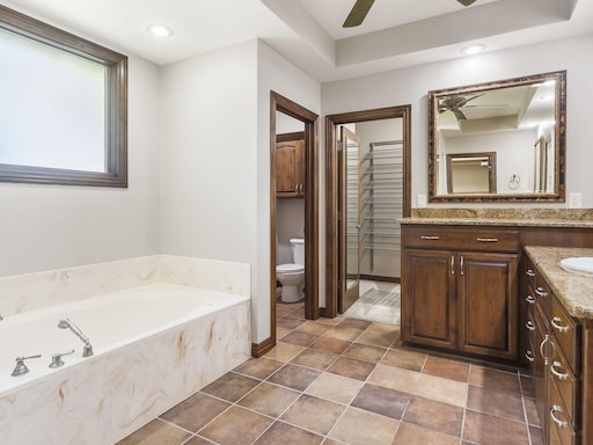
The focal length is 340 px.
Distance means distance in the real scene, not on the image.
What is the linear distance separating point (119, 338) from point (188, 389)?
734 mm

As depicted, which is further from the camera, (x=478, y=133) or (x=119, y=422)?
(x=478, y=133)

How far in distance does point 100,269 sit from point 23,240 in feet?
1.76

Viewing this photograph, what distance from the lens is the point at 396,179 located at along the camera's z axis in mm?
4711

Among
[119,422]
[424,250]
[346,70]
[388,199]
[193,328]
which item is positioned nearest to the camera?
[119,422]

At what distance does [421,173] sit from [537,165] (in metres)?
0.85

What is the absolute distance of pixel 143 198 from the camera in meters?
2.89

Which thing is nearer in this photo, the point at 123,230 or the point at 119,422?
the point at 119,422

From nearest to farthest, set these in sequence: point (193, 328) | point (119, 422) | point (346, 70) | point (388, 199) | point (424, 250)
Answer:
point (119, 422) → point (193, 328) → point (424, 250) → point (346, 70) → point (388, 199)

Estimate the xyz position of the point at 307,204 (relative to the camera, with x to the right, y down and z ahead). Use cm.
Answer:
(11, -18, 328)

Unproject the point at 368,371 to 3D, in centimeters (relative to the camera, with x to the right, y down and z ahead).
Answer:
(49, 100, 227)

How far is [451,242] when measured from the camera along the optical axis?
237 cm

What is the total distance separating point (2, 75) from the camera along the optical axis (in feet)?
6.91

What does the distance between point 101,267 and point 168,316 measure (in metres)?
0.64

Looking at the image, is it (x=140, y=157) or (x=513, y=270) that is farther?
(x=140, y=157)

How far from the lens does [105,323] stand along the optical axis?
7.79ft

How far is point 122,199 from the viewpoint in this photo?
2726 millimetres

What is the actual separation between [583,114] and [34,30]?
3.77 meters

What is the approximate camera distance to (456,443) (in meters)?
1.56

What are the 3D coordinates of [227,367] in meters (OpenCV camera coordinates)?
(-0.46, 0.98, 2.31)

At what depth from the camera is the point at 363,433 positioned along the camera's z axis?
1.64 meters

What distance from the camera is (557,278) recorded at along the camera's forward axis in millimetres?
1202

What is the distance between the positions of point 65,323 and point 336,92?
287 centimetres
